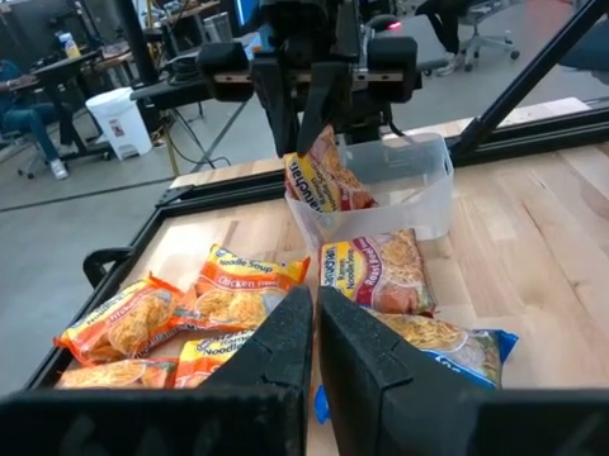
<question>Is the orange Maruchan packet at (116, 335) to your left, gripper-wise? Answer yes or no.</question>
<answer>Yes.</answer>
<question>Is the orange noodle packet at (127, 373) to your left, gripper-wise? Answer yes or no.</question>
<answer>Yes.</answer>
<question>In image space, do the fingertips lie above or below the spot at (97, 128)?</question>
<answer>Below.</answer>
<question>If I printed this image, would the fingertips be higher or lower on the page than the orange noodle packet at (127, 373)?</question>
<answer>Higher.</answer>
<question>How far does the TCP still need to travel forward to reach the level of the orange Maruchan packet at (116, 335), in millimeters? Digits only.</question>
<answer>277</answer>
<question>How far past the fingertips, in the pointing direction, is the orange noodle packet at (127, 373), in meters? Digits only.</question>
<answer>0.228</answer>
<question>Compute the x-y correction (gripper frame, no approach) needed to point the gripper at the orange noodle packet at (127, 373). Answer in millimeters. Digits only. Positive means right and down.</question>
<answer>[-155, 208]</answer>
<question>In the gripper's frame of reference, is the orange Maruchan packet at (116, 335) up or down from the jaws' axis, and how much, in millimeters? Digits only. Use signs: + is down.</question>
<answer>198</answer>
